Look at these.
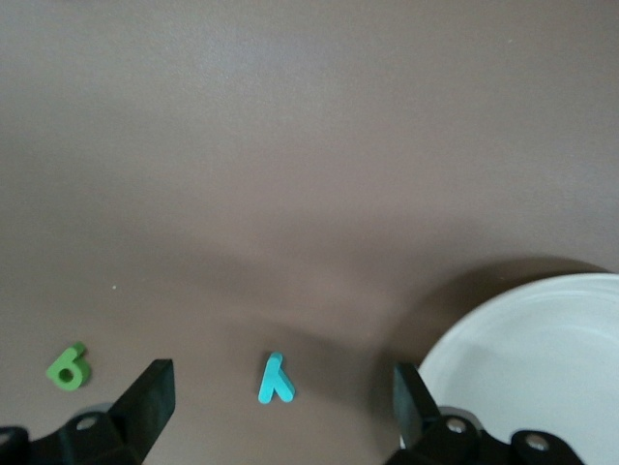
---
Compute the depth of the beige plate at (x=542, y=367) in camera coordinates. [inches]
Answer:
9
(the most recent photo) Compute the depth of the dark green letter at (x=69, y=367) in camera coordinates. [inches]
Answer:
10
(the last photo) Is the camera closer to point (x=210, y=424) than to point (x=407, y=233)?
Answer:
nope
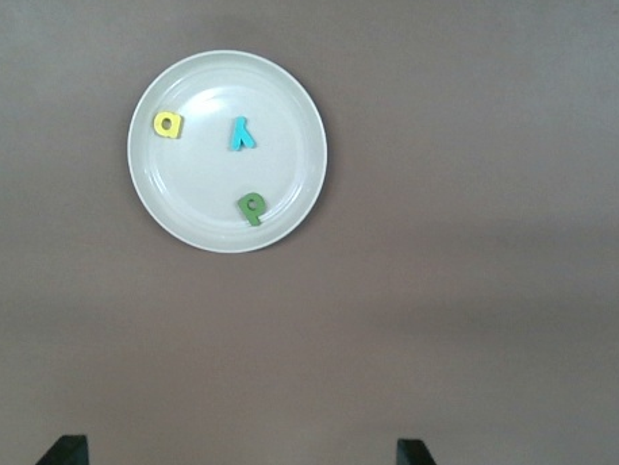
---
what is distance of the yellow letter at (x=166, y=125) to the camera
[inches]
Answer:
21
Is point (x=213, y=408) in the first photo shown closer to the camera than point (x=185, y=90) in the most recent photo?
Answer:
yep
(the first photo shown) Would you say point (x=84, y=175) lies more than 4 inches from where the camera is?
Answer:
yep
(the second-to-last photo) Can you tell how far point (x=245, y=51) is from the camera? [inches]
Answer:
8
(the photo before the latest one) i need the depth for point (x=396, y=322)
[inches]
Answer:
9
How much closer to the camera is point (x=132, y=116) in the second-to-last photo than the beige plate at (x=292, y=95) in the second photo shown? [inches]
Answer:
11
